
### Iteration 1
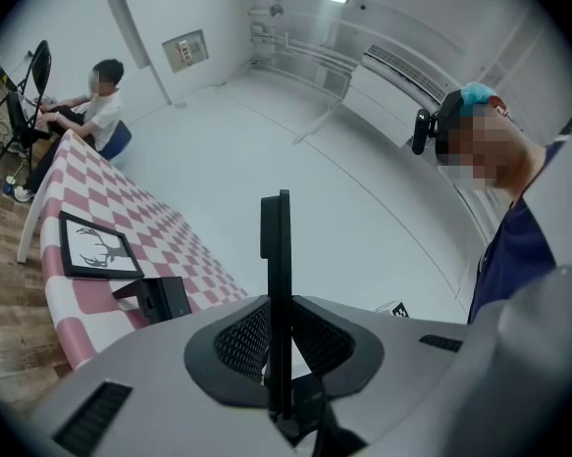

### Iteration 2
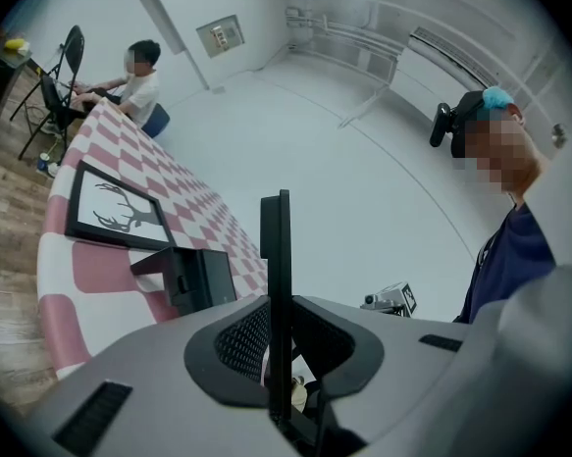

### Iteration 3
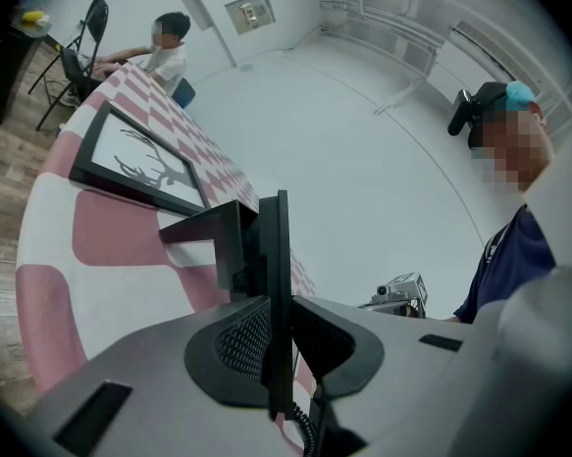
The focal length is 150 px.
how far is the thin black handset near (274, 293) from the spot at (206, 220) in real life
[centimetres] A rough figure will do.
8
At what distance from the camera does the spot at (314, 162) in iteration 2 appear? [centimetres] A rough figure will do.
111
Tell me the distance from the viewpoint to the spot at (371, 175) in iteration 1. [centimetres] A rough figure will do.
134
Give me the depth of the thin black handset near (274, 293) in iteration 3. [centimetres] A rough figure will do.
10
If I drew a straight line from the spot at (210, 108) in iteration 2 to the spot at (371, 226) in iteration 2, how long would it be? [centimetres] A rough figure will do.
221
